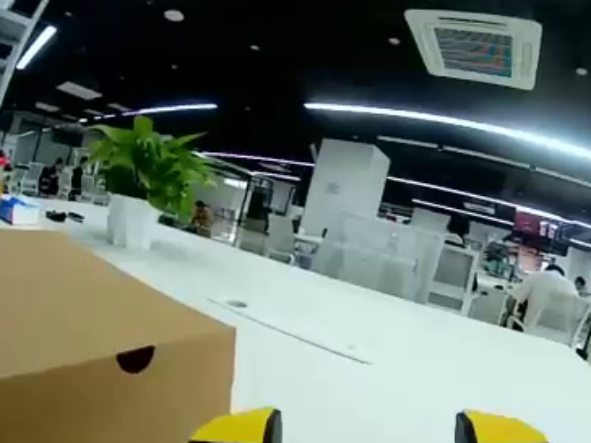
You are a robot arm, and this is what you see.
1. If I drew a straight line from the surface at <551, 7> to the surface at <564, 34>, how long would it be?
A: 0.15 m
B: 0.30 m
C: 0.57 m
B
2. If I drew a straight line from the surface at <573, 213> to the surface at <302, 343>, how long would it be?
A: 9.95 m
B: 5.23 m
B
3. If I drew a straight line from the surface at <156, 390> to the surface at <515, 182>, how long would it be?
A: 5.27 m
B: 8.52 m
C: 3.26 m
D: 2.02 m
A
